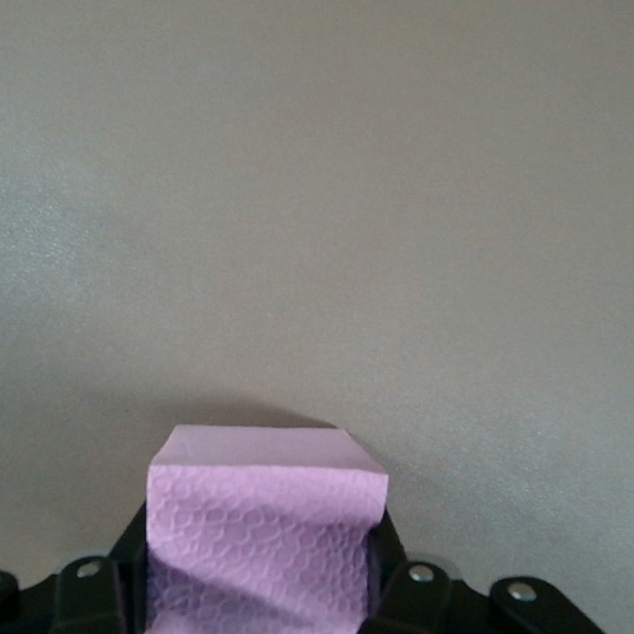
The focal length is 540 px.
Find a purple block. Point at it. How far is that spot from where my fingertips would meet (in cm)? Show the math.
Where the fingertips would meet: at (265, 538), depth ~ 16.4 cm
Purple block: at (262, 513), depth ~ 12.4 cm
Ahead = object depth - fingertip depth = 12.4 - 16.4 = -4.0 cm
Right of the fingertips ~ 0.2 cm
Down from the fingertips ~ -2.1 cm
Total distance = sqrt(ahead**2 + right**2 + down**2) = sqrt((-4.0)**2 + 0.2**2 + (-2.1)**2) = 4.5 cm
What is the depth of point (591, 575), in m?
0.204
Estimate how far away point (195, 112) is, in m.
0.191
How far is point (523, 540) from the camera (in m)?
0.201
